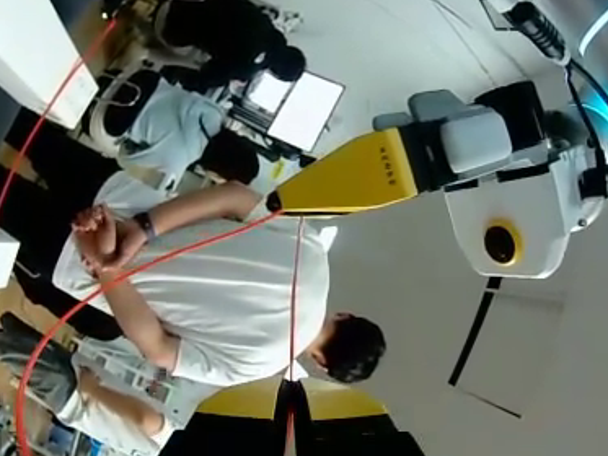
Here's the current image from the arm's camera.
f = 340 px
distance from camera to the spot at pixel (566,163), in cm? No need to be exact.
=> It's 14 centimetres away.
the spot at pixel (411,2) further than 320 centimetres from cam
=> No.
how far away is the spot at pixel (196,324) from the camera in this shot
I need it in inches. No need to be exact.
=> Maybe 28 inches.
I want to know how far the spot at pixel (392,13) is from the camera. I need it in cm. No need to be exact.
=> Looks like 230 centimetres.
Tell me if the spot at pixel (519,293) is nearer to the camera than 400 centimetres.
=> Yes.
